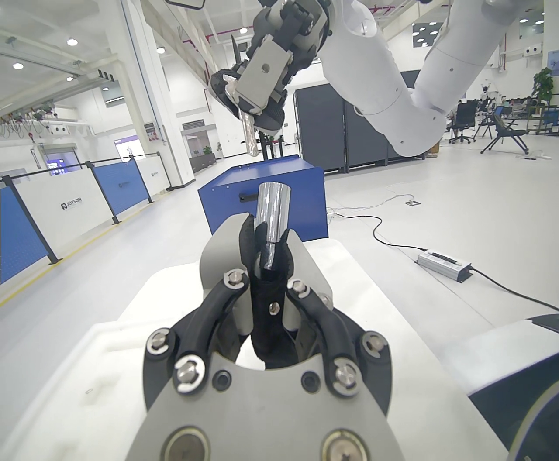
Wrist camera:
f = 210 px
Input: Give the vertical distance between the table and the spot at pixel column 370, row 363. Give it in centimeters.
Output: 22.9 centimeters.
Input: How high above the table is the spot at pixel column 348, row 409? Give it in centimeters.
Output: 23.2 centimeters.
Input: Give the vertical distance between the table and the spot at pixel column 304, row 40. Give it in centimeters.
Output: 36.3 centimeters.
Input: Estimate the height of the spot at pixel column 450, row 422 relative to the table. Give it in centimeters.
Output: 0.0 centimeters.
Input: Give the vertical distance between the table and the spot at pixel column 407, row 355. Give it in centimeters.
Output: 0.0 centimeters.
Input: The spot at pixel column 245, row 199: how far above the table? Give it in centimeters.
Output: 14.5 centimeters.
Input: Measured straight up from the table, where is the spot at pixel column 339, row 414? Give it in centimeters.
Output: 23.2 centimeters.
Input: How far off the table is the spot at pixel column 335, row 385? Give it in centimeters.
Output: 23.5 centimeters.
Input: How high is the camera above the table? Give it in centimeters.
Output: 29.7 centimeters.
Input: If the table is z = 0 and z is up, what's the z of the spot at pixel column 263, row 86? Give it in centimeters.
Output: 33.2 centimeters.
